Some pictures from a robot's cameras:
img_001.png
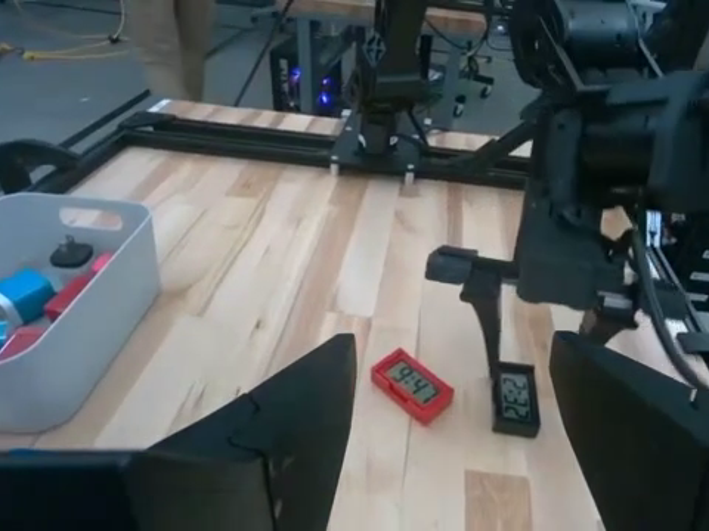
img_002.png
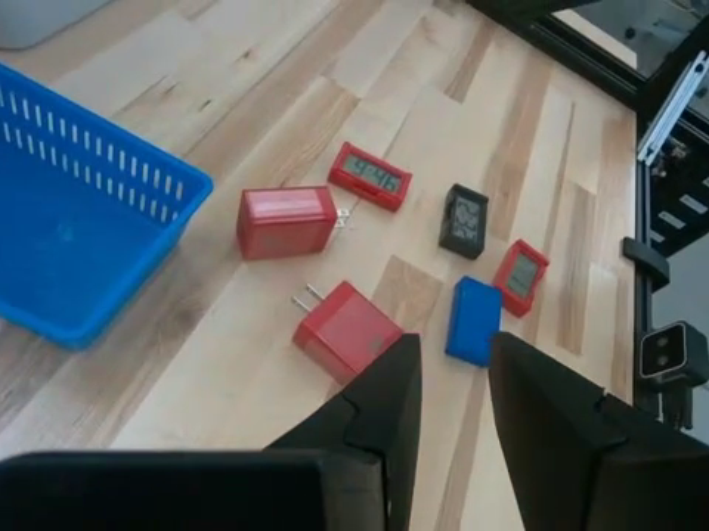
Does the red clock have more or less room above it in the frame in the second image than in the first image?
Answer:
Less
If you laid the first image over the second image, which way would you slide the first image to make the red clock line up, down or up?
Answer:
Up
